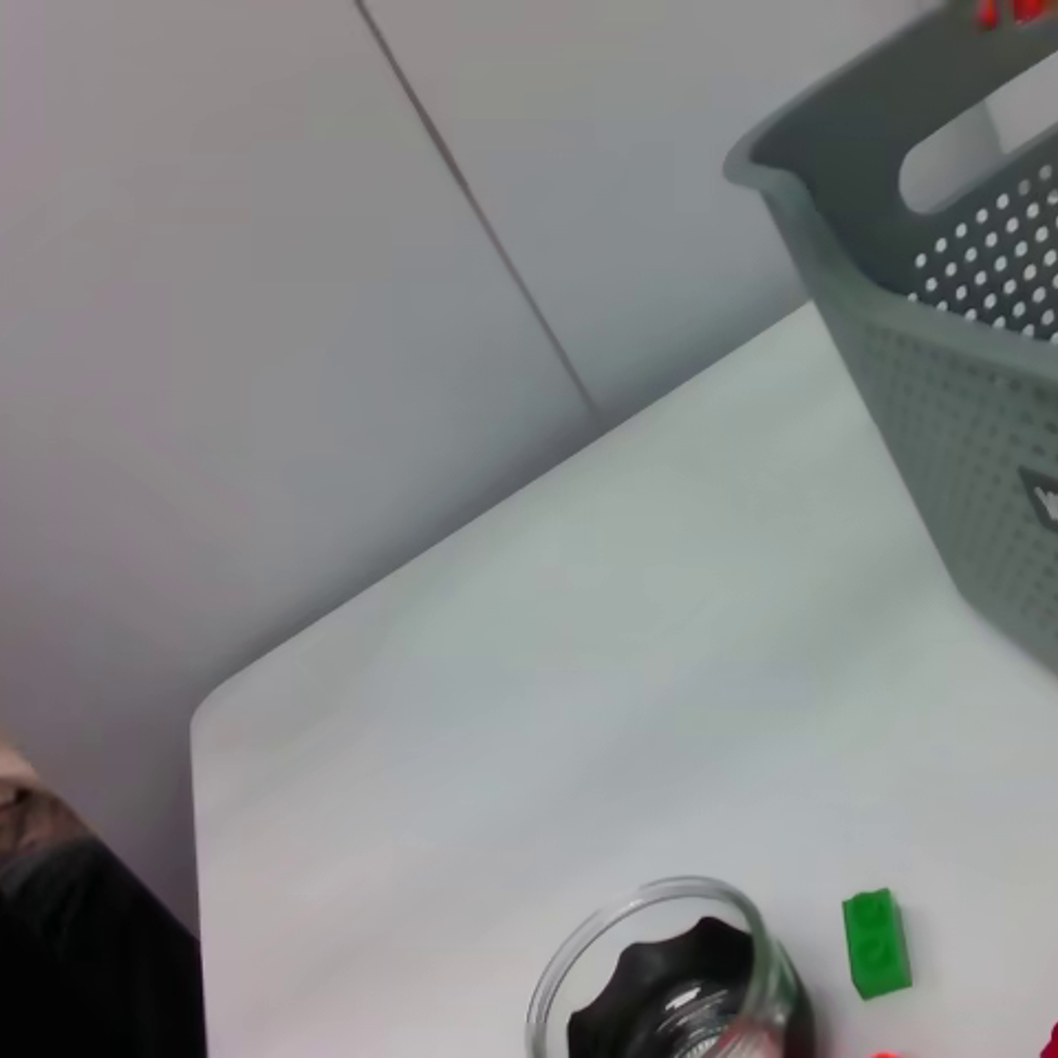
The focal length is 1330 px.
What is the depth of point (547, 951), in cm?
47.8
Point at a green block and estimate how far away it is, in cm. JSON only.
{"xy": [878, 953], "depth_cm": 39.6}
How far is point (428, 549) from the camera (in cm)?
80.7
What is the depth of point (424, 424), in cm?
80.9
